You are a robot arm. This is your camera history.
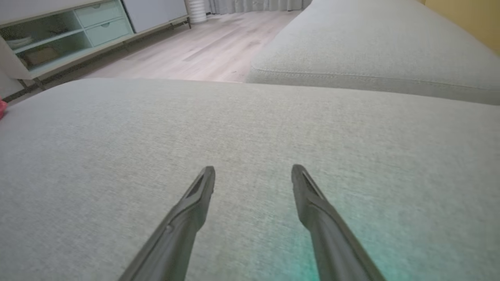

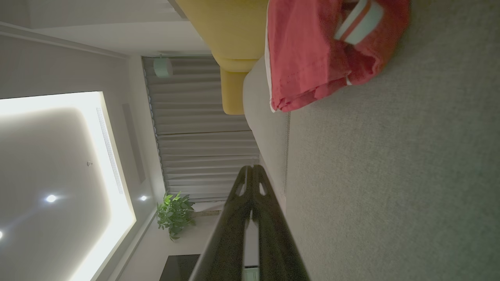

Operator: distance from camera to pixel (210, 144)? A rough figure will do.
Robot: 3.9 metres.
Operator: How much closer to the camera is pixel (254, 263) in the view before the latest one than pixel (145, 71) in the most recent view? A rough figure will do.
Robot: 3.2 metres.
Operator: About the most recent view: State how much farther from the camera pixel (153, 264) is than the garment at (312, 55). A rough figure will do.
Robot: 2.6 metres.
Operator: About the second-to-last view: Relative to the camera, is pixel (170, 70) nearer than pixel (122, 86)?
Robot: Nope.
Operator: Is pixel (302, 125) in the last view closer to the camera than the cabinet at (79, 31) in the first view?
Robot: Yep.
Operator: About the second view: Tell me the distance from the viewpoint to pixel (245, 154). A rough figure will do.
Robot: 4.0 metres.
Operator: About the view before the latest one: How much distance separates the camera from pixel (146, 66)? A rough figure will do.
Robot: 1.6 metres.
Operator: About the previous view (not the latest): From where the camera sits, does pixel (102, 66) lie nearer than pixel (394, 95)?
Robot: Nope.
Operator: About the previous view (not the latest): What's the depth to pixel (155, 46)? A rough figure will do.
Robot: 2.1 metres.
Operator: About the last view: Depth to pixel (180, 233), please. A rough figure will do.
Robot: 3.3 metres.
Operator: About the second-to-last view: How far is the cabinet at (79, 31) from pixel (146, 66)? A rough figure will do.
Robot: 0.6 metres.
